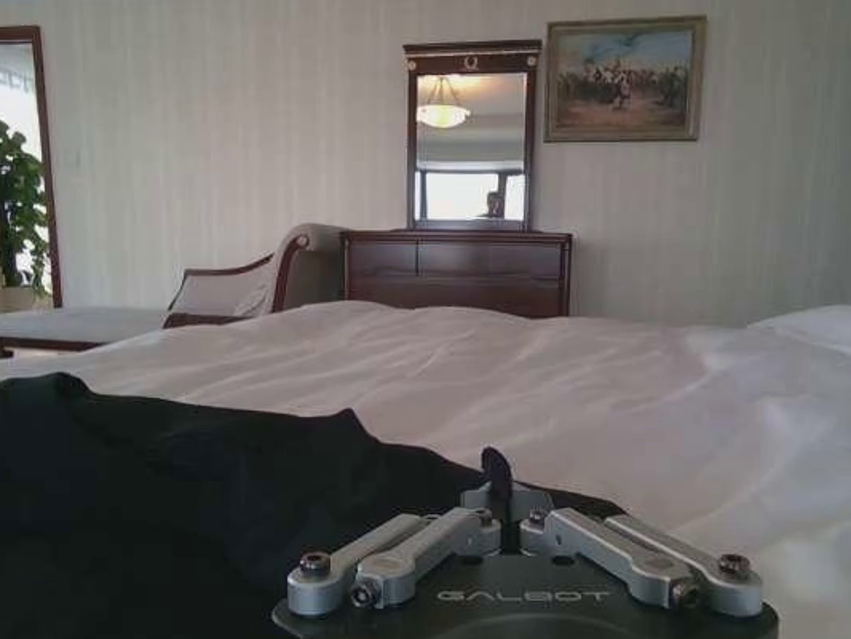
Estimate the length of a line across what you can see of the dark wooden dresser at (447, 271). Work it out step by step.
Actual span ≈ 112.7 cm
Edges: (346, 268), (569, 275)
Span in the image = √((569 − 346)² + (275 − 268)²) = 223 px
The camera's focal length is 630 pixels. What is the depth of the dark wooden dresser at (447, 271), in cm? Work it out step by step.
Depth = focal length × actual span ÷ span in the image = 630 × 112.7 ÷ 223 = 318.4 cm
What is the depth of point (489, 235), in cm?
304.9
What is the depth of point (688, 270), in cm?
339.0
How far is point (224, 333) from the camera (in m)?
1.00
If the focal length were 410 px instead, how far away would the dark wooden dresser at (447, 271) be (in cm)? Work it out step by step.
Depth = focal length × actual span ÷ span in the image = 410 × 112.7 ÷ 223 = 207.2 cm
